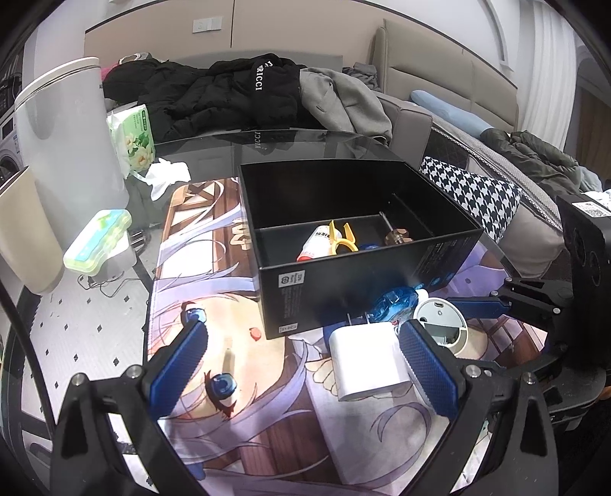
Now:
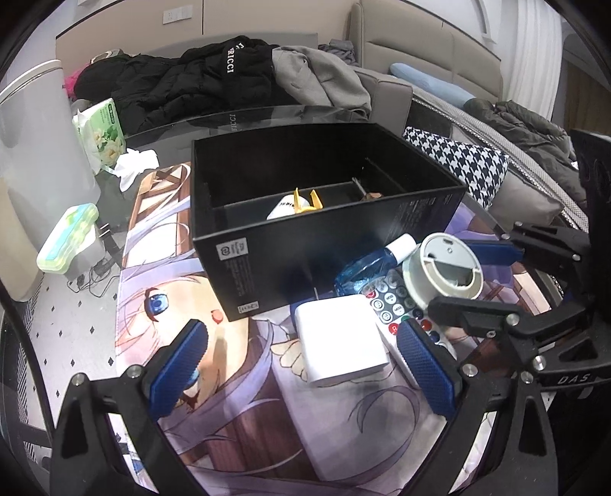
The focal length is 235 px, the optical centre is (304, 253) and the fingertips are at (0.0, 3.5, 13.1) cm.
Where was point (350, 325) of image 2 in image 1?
[378, 348]
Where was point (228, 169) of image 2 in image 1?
[268, 195]
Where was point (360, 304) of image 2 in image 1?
[386, 330]
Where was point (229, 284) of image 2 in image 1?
[278, 307]
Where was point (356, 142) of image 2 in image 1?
[385, 179]
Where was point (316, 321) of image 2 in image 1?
[350, 343]
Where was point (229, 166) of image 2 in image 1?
[270, 192]
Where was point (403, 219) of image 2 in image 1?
[428, 258]
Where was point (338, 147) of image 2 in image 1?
[369, 183]
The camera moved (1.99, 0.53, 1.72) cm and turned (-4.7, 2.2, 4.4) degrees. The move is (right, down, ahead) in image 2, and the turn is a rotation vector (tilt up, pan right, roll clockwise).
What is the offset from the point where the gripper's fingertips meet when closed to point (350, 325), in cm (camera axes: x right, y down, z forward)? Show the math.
Same point in image 1: (378, 348)
Lens distortion: too large to triangulate
Depth ≈ 11.7 cm
Right of the camera ≈ 2.4 cm
Down from the camera ≈ 3.8 cm
From the fingertips = (right, down, depth) - fingertips = (2.4, 3.8, 11.7) - (0.0, 3.5, 13.1) = (2.4, 0.3, -1.4) cm
Between the fingers? maybe
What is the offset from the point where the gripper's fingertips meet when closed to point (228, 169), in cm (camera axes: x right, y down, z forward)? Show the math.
Same point in image 1: (268, 195)
Lens distortion: too large to triangulate
Depth ≈ 18.2 cm
Right of the camera ≈ -6.4 cm
Down from the camera ≈ -7.1 cm
From the fingertips = (right, down, depth) - fingertips = (-6.4, -7.1, 18.2) - (0.0, 3.5, 13.1) = (-6.4, -10.6, 5.1) cm
Between the fingers? no
